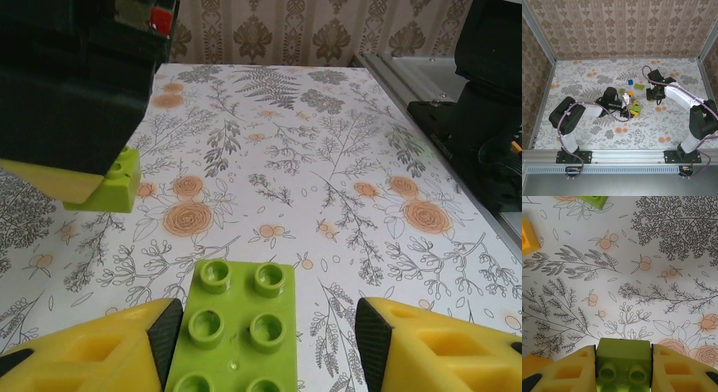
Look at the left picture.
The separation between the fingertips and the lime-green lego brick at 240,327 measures 0.5 in.
